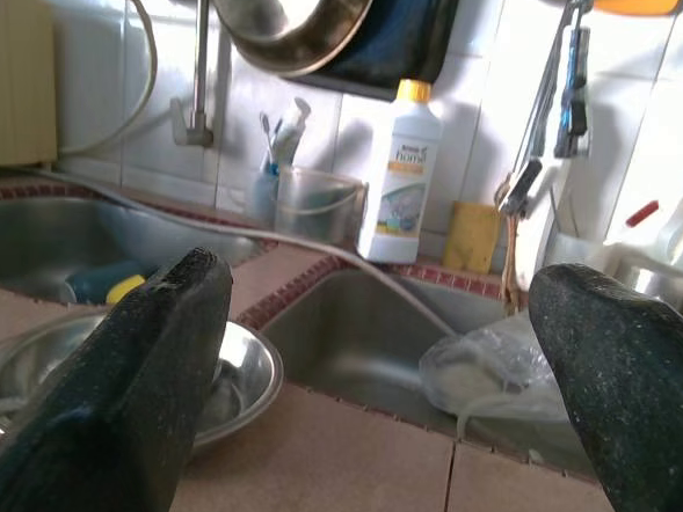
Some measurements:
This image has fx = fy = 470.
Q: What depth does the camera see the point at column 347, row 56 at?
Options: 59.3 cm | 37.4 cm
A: 59.3 cm
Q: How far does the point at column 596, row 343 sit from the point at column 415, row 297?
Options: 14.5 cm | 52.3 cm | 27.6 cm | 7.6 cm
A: 52.3 cm
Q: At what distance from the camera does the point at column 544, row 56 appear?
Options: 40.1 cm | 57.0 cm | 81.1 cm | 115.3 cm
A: 57.0 cm
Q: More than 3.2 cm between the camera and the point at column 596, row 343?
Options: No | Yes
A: Yes
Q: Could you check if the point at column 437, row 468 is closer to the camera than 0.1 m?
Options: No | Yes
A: No
